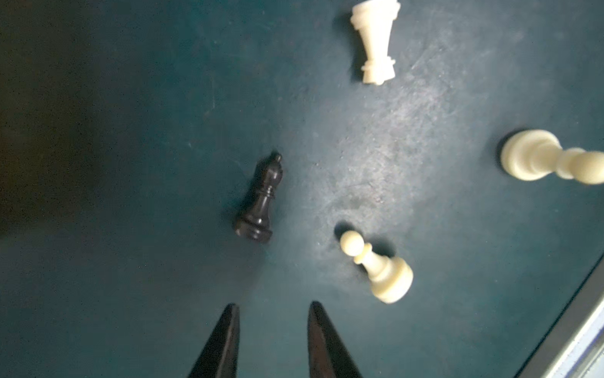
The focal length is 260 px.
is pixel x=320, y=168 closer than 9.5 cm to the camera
no
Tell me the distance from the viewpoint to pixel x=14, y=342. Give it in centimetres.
13.0 cm
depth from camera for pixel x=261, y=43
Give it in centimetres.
10.3 cm
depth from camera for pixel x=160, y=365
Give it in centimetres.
14.2 cm
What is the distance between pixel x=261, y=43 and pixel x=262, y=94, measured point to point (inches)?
0.7 in
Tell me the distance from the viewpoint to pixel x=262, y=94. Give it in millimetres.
108 mm
